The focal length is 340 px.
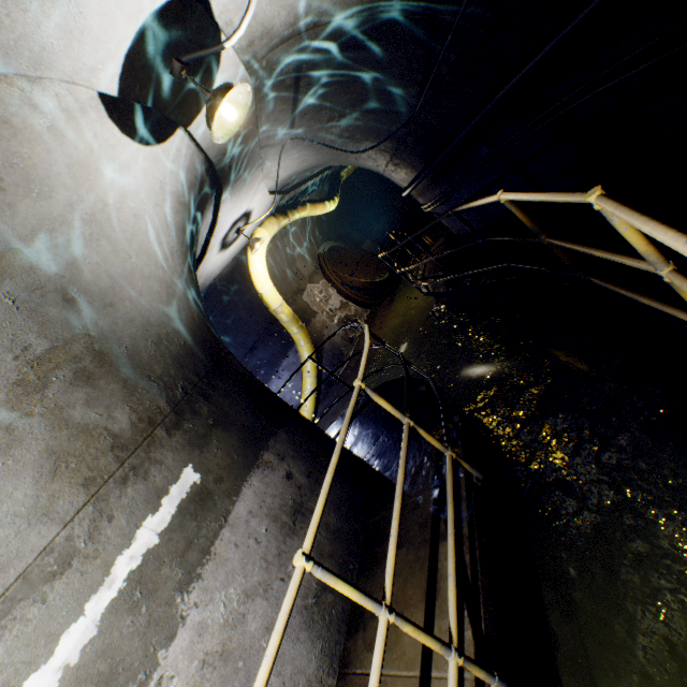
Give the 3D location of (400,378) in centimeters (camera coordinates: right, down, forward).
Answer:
(90, 55, 538)

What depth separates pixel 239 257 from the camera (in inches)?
331

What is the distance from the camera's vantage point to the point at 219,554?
262cm

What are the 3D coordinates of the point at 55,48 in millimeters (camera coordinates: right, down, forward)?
(-1506, -1540, 1795)

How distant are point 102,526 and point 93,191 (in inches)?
92.3

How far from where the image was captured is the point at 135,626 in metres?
2.13

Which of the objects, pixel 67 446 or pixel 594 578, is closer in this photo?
pixel 67 446

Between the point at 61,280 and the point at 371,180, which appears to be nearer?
the point at 61,280

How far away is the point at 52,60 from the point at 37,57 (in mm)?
83

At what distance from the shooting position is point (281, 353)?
32.0 feet

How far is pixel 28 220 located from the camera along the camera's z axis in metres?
2.13

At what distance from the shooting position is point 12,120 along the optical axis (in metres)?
1.90

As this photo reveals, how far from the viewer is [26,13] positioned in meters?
1.59

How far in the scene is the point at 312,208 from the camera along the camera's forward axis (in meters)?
9.54

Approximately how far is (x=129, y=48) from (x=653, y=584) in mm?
4835

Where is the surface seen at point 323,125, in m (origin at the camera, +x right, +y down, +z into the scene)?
(-0.31, -3.41, 5.36)

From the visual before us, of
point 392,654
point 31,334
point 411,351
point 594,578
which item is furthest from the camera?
point 411,351

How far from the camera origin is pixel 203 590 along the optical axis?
2432 mm

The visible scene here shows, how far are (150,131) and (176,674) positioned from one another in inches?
156

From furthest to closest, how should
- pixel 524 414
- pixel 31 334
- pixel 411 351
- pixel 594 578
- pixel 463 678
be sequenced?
pixel 411 351
pixel 524 414
pixel 594 578
pixel 31 334
pixel 463 678

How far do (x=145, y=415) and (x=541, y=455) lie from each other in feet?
12.5

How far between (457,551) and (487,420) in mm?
2312

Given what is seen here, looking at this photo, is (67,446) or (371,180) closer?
(67,446)
